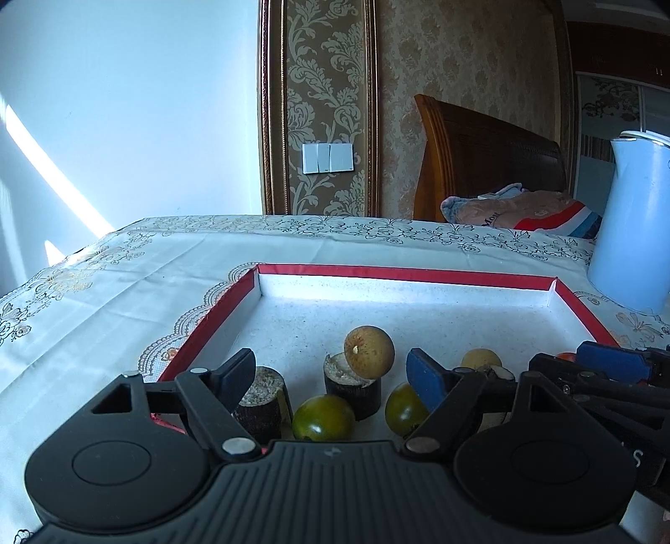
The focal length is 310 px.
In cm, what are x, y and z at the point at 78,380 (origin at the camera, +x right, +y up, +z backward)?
(-20.8, -8.4, -18.6)

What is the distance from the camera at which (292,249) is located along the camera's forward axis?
43.9 cm

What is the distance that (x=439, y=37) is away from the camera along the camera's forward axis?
1.004 meters

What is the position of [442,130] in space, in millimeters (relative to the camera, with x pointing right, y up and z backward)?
(424, 566, -1050)

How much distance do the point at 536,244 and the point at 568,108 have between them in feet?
8.778

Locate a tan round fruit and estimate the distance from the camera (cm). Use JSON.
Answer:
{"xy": [369, 352], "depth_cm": 16.1}

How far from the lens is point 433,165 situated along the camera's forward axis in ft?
3.562

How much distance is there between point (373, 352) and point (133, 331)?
0.231m

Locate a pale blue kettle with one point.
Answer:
(632, 226)

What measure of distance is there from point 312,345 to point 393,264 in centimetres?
18.7

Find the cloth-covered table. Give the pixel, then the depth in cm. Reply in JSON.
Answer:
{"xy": [105, 285], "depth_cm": 33.8}

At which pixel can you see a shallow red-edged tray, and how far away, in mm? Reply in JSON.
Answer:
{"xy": [402, 274], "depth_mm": 291}

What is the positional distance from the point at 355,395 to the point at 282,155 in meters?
0.784

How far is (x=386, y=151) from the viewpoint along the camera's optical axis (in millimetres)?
1071

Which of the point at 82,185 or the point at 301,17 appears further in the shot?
the point at 301,17

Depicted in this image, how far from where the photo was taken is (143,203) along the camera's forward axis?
731mm

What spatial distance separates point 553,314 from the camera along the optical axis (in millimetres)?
263

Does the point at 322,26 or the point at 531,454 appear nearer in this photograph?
the point at 531,454

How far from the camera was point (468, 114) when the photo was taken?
46.38 inches

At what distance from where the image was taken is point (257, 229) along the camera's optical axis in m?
0.538

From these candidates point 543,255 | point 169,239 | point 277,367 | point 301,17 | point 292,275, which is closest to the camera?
point 277,367
